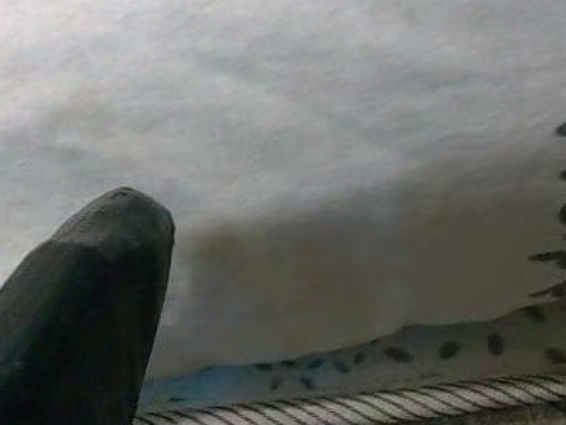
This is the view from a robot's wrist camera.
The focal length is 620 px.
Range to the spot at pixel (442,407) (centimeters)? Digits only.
17.8
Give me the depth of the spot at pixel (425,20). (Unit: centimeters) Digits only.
11.2
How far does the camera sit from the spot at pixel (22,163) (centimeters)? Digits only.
13.2
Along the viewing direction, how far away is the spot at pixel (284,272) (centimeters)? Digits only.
13.2
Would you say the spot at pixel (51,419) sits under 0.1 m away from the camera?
yes
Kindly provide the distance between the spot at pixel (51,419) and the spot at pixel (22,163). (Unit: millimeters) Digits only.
80
